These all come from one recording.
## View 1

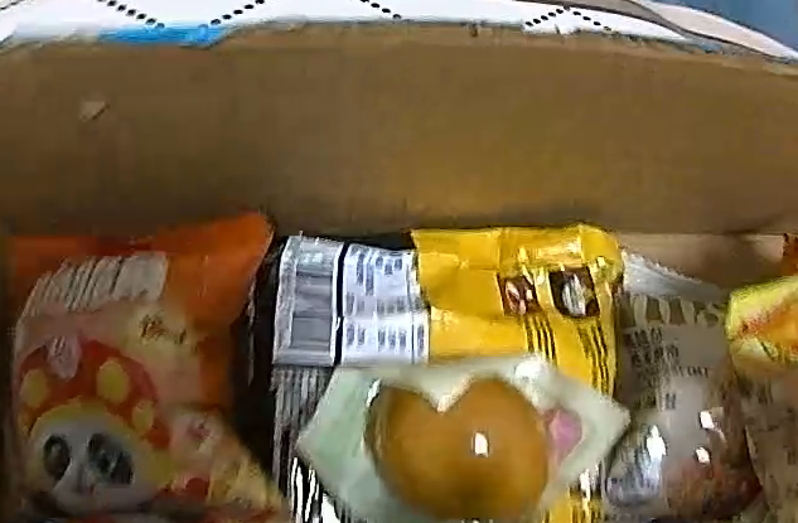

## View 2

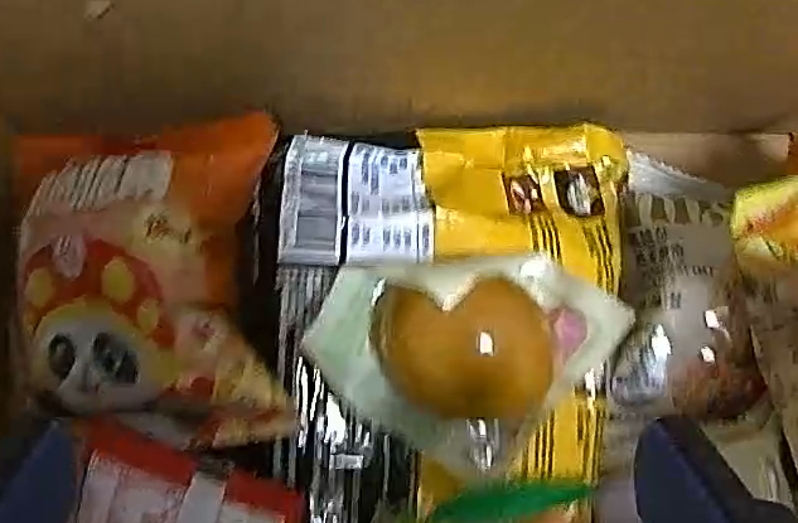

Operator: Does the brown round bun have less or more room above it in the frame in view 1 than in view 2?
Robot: more
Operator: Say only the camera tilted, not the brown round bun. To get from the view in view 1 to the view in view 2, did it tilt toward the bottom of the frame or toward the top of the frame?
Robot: toward the bottom of the frame
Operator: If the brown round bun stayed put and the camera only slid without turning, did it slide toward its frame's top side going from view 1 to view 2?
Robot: no
